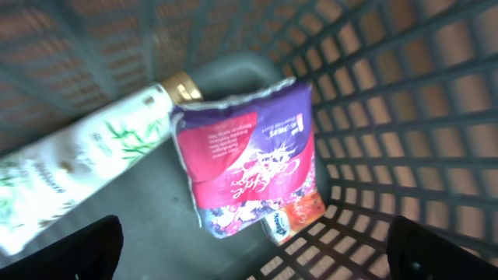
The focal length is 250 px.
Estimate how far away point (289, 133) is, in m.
0.230
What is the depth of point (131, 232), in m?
0.257
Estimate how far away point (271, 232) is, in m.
0.284
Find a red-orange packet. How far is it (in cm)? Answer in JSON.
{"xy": [285, 222], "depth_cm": 28.3}
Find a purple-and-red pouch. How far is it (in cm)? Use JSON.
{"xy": [244, 141], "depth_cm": 21.1}
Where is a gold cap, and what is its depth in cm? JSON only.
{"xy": [180, 86], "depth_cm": 22.9}
